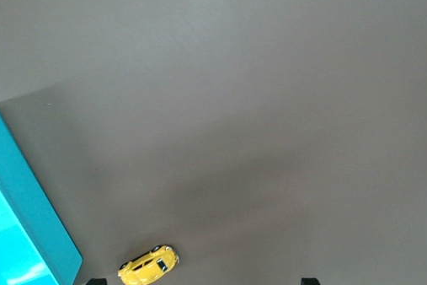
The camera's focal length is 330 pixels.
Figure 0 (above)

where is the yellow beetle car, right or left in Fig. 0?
Left
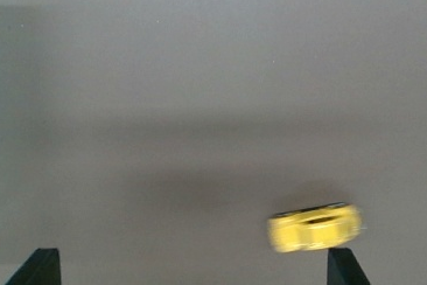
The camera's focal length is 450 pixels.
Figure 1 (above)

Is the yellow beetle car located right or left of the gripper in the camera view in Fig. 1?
Right
